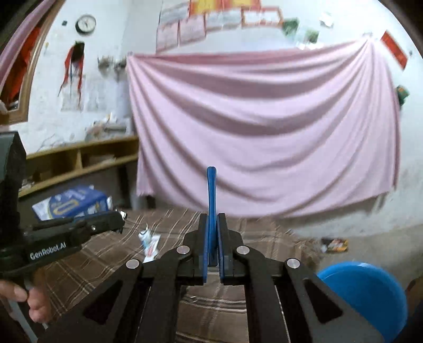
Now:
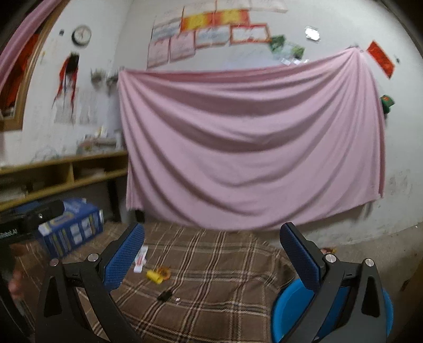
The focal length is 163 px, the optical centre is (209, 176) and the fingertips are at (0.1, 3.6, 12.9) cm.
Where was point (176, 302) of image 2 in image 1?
[191, 300]
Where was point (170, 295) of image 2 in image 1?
[185, 293]
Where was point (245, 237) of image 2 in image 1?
[266, 226]
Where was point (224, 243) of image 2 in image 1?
[243, 232]
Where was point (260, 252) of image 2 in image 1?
[282, 243]
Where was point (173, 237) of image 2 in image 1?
[187, 224]
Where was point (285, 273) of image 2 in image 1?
[309, 265]
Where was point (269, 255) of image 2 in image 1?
[292, 245]
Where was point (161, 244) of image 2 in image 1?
[174, 233]
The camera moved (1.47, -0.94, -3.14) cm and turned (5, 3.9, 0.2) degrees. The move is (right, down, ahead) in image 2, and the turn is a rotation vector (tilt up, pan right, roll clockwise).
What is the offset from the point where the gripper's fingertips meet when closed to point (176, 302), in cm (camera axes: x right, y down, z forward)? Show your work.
In image 1: (191, 300)
Lens distortion: too large to triangulate
Estimated depth: about 17.5 cm
Right of the camera: about -4.7 cm
Down from the camera: about 17.8 cm
Offset = (right, down, depth) - fingertips = (-4.7, 17.8, 17.5) - (0.1, 3.6, 12.9) = (-4.8, 14.2, 4.6) cm
Between the fingers? no
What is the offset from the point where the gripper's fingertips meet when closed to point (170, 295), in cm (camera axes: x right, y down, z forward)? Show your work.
In image 1: (185, 293)
Lens distortion: too large to triangulate
Estimated depth: about 18.8 cm
Right of the camera: about -5.8 cm
Down from the camera: about 17.8 cm
Offset = (right, down, depth) - fingertips = (-5.8, 17.8, 18.8) - (0.1, 3.6, 12.9) = (-5.9, 14.2, 5.9) cm
Between the fingers? no
